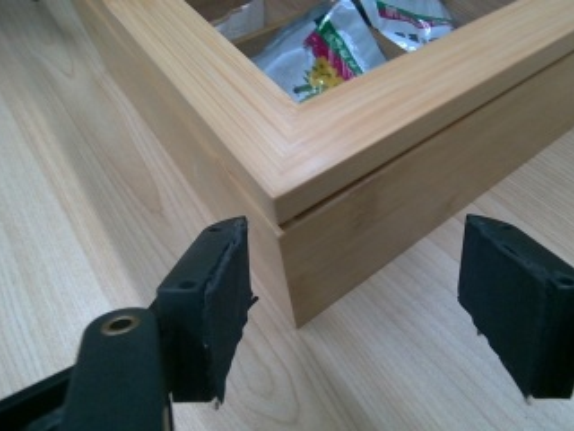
How far is it from point x=300, y=72 over to point x=230, y=167?
[A] 64 mm [B] 105 mm

A

Tell me how far into the scene point x=174, y=173 sits, measured from the camera.
[A] 218 mm [B] 107 mm [C] 52 mm [D] 444 mm

A

What's the z-distance of point x=300, y=72 from the camera?
[A] 417 mm [B] 687 mm [C] 154 mm [D] 253 mm

C

How far away does point x=271, y=230 sit from the point where this was shot?
[A] 25 mm [B] 51 mm [C] 104 mm [D] 12 mm

C

How much distance separates the camera from point x=135, y=162?
[A] 390 mm [B] 225 mm

B

Is point x=230, y=167 at a shallower depth than point x=246, y=372?
[A] No [B] Yes

B

